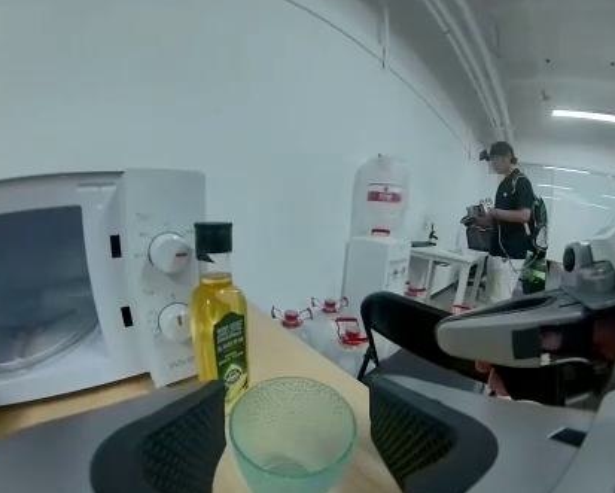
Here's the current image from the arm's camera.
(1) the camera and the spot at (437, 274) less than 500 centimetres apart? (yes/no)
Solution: yes
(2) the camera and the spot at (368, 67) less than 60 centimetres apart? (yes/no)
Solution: no
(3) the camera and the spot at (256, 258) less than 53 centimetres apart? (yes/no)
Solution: no
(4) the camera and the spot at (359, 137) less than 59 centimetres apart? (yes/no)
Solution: no
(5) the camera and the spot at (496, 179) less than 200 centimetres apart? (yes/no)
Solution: no
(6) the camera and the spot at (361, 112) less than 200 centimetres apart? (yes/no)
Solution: yes
